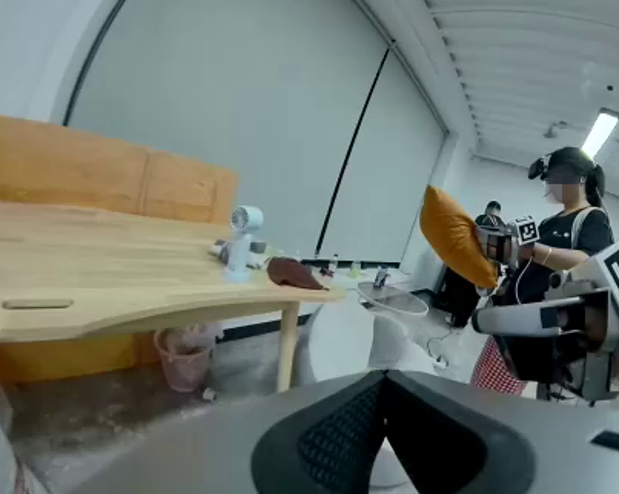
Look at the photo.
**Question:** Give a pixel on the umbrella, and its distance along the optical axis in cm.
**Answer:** not visible

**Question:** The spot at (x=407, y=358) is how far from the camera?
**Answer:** approx. 118.3 centimeters

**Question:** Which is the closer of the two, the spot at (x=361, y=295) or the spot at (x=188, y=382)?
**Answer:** the spot at (x=188, y=382)

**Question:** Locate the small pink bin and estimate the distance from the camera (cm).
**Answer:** (x=185, y=358), 94.2 centimeters

